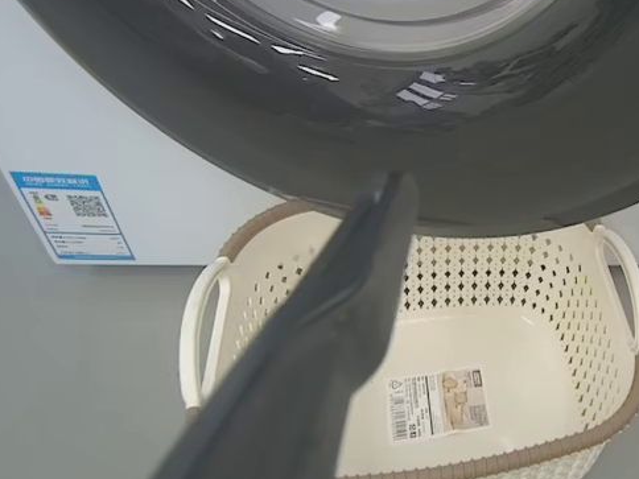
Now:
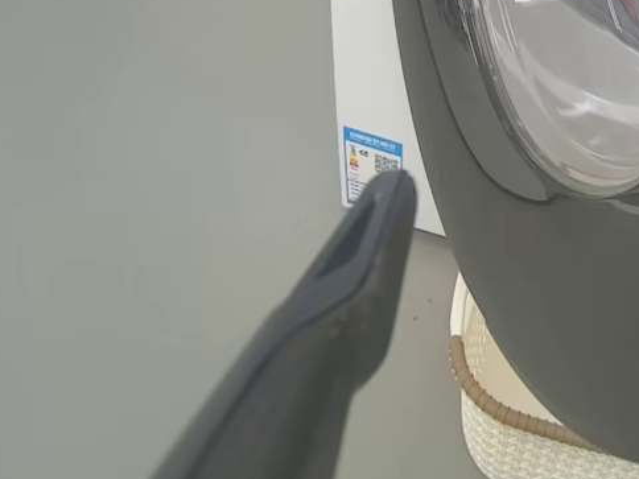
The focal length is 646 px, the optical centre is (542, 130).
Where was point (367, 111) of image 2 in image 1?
[31, 150]
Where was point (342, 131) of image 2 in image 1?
[11, 178]
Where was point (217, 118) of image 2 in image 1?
out of view
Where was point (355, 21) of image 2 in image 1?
out of view
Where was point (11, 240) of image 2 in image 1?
out of view
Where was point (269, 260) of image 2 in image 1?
out of view
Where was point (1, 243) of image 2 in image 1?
out of view
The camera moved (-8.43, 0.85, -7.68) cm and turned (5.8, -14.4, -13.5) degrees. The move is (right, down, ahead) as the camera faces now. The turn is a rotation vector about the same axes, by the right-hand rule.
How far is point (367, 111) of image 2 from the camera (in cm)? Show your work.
In image 1: (31, 150)
Lens distortion: too large to triangulate
Estimated depth ≈ 65.0 cm
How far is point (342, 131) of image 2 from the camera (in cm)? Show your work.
In image 1: (11, 178)
Lens distortion: too large to triangulate
Estimated depth ≈ 67.3 cm
